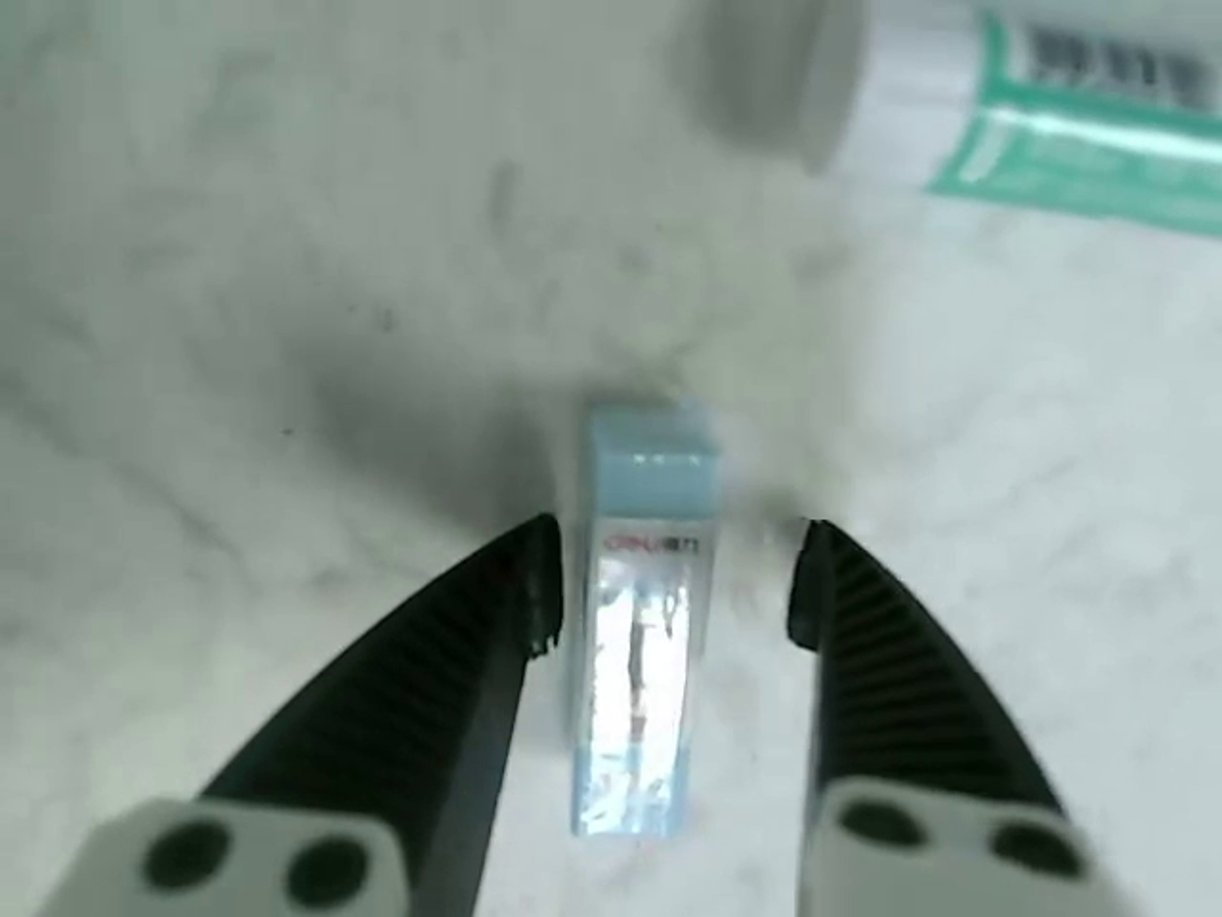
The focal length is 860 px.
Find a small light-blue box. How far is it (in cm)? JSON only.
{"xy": [640, 614], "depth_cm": 12.3}
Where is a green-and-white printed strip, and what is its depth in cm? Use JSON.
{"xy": [1098, 94], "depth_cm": 10.4}
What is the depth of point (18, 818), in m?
0.132
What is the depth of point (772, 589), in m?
0.139
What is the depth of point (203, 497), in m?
0.119
